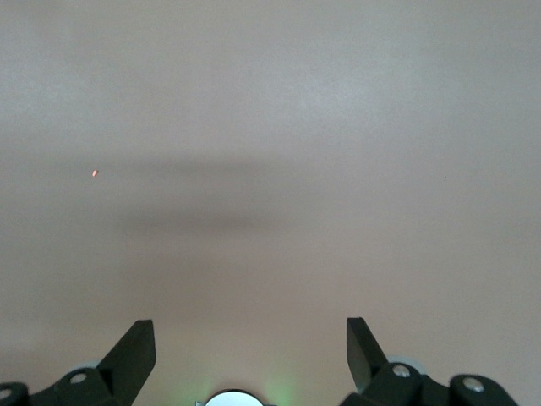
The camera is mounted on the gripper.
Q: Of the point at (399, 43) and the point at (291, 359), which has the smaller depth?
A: point at (399, 43)
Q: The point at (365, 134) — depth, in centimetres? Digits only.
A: 58.3
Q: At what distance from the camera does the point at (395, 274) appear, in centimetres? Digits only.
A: 64.8
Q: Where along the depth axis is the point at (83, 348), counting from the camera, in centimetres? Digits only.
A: 69.9
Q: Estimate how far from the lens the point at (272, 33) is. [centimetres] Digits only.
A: 54.4
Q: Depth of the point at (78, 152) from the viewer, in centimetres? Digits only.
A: 59.7
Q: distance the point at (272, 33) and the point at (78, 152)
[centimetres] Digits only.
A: 40.9
